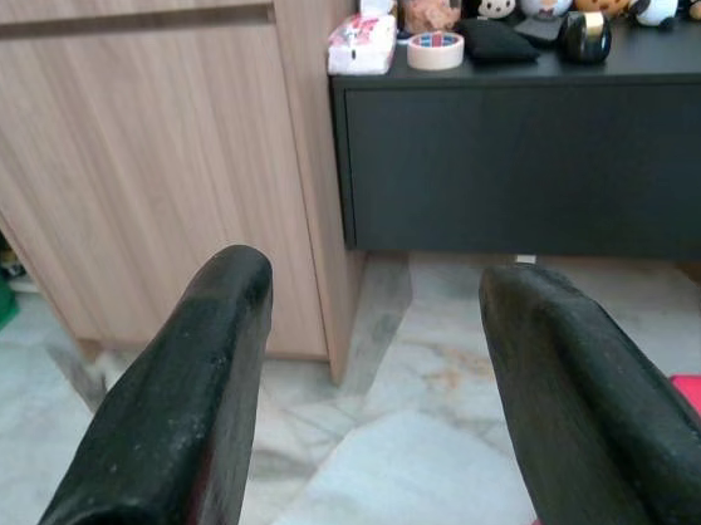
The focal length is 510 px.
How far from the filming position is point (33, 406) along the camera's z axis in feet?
3.369

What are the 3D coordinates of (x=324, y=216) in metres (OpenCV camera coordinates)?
(-0.041, -0.076, 0.837)

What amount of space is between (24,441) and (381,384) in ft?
2.270

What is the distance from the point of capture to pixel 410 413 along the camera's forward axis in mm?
969

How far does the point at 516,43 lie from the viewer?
81.3 centimetres

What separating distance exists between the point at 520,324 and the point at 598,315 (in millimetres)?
14

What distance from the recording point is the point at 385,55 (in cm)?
78.7

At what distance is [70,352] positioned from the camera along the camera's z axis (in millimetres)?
1134

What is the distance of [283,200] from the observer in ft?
2.501

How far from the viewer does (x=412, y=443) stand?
921 mm

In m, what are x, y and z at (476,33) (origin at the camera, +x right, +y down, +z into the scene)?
(0.212, -0.385, 0.844)

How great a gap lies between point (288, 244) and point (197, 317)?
749 mm

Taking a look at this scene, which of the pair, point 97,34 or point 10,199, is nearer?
point 97,34

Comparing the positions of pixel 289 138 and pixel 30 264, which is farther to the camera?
pixel 30 264

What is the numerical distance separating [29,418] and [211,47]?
0.833 meters

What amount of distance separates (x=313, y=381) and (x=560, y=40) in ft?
2.513

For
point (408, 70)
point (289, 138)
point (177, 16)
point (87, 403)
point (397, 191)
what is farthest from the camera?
point (87, 403)

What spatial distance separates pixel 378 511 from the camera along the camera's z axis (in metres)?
0.834

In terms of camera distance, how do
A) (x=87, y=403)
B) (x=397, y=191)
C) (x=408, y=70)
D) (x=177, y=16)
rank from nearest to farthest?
(x=177, y=16), (x=408, y=70), (x=397, y=191), (x=87, y=403)

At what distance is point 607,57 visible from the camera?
2.633 ft

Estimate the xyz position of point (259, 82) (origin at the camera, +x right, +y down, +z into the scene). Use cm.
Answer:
(-11.6, -23.2, 64.6)

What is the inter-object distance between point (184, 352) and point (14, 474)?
1098 mm

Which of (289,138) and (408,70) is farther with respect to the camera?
(408,70)
